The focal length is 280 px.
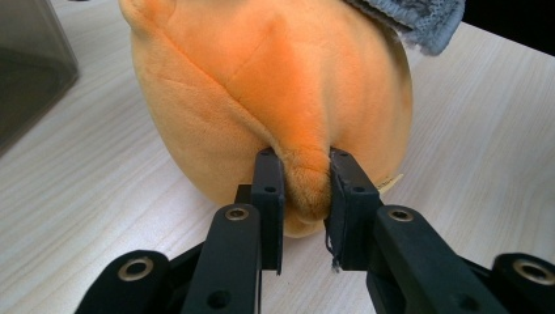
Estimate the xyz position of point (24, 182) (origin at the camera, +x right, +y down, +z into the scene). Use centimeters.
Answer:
(-15.4, 1.6, 17.2)

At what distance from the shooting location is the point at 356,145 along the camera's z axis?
105mm

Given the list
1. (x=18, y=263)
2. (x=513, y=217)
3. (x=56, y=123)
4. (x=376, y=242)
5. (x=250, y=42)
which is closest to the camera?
(x=376, y=242)

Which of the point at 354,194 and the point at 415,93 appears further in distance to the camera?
the point at 415,93

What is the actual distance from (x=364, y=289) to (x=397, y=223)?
0.322 feet

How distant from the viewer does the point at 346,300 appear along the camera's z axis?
145 mm

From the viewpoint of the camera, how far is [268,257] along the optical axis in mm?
80

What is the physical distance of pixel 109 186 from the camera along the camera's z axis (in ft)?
0.570

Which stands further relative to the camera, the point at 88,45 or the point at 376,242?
the point at 88,45

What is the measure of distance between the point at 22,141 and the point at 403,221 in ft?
0.773

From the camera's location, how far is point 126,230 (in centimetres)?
15.8

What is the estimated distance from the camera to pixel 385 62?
0.352 feet

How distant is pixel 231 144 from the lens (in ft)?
0.311

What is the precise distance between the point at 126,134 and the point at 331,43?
164 millimetres

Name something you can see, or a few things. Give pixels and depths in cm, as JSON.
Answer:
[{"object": "orange plush toy", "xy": [288, 111], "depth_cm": 8.8}]

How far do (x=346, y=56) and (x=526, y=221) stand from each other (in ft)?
0.571

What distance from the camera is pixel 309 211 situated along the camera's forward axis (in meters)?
0.091

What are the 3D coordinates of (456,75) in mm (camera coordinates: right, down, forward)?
(168, -76, 263)
